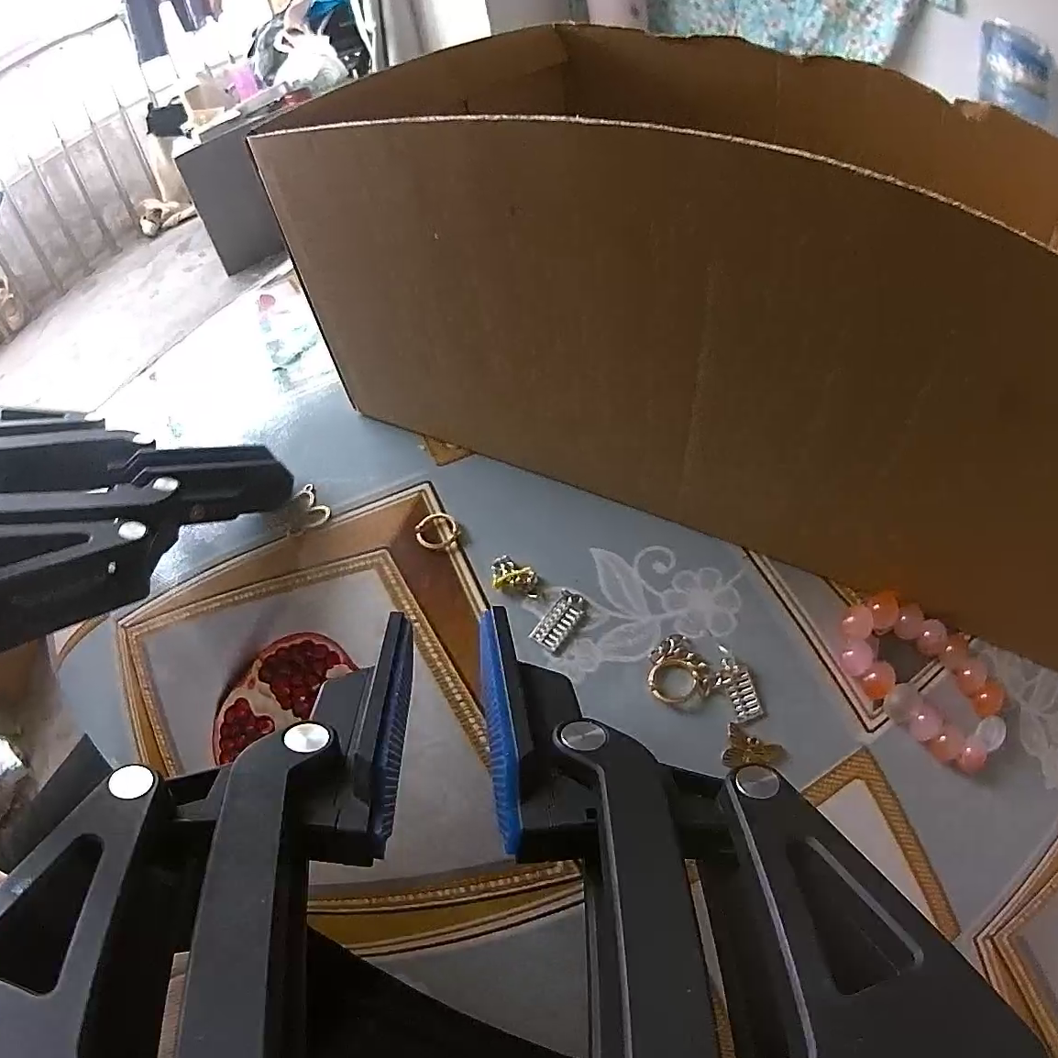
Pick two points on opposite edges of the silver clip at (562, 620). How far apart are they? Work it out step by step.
Real size ≈ 1.8 cm
Edge pixels: (542, 648), (582, 594)
Size in the image = √((582 − 542)² + (648 − 594)²) = 67 px
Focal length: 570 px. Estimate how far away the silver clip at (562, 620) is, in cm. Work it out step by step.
Distance = focal length × real size / size in the image = 570 × 1.8 / 67 = 15.3 cm
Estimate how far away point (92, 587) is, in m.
0.115
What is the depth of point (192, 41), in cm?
164.9
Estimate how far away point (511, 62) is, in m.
0.210
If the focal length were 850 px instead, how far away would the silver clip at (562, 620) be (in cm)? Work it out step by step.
Distance = focal length × real size / size in the image = 850 × 1.8 / 67 = 22.8 cm
